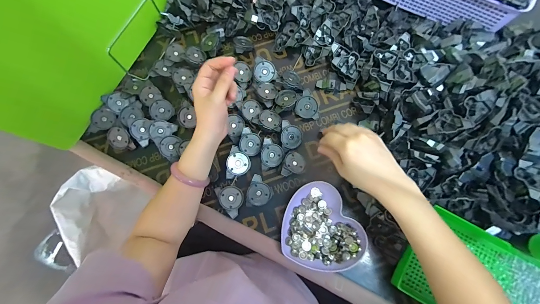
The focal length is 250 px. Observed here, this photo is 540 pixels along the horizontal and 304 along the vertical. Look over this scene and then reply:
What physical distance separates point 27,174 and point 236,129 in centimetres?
129.6

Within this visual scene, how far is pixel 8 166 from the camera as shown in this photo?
3.843 feet

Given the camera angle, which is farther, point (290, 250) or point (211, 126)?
point (290, 250)

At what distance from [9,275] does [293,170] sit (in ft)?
4.81

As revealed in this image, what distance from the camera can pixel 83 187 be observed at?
58.3cm

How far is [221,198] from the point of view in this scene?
440mm

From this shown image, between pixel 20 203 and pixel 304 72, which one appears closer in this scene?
pixel 304 72

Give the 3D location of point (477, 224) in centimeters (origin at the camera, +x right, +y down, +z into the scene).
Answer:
(35.8, 12.5, 42.9)

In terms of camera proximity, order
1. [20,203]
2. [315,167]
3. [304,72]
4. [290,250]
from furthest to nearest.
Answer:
[20,203] → [304,72] → [315,167] → [290,250]

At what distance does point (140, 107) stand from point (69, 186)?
0.841ft

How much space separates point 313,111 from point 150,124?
314mm

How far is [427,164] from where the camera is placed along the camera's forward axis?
428mm

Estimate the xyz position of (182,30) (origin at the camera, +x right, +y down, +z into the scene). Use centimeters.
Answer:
(-19.3, -26.8, 54.8)

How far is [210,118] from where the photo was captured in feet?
1.20

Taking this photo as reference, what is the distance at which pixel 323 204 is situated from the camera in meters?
0.45

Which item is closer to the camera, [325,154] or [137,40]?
[325,154]

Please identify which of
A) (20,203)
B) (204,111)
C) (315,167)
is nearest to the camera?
(204,111)

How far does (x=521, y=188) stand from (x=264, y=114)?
17.16 inches

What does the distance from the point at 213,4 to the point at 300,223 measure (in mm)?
486

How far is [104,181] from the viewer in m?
0.58

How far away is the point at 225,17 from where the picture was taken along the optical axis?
0.53 meters

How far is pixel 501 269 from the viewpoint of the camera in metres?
0.40

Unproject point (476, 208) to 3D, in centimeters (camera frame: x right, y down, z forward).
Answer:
(34.3, 9.5, 41.4)
